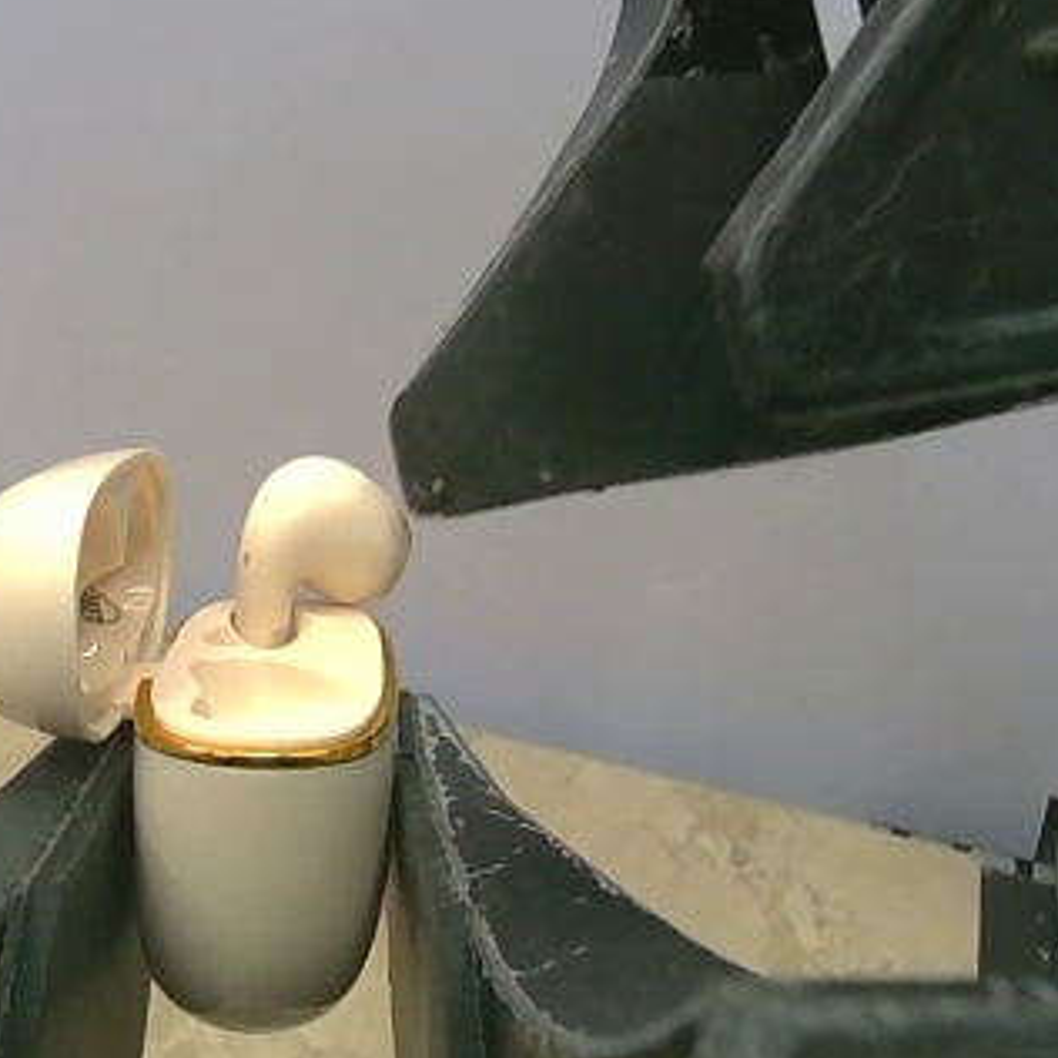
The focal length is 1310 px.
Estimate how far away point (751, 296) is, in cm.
8.9
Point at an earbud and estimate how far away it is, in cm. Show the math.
Position in the image: (329, 534)
Edge pixels: (239, 576), (393, 502)
Size in pixels = sqrt((393 - 239)^2 + (576 - 502)^2) = 171 px
Actual size: about 1.8 cm
Distance = focal length * actual size / size in pixels = 1310 * 1.8 / 171 = 13.8 cm
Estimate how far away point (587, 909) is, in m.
0.087
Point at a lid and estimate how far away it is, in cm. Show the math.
Position in the image: (61, 567)
Edge pixels: (58, 467), (58, 734)
Size in pixels = 734 - 467 = 267 px
Actual size: about 2.3 cm
Distance = focal length * actual size / size in pixels = 1310 * 2.3 / 267 = 11.3 cm
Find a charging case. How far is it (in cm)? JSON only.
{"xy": [262, 751], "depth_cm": 10.2}
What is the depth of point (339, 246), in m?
0.729
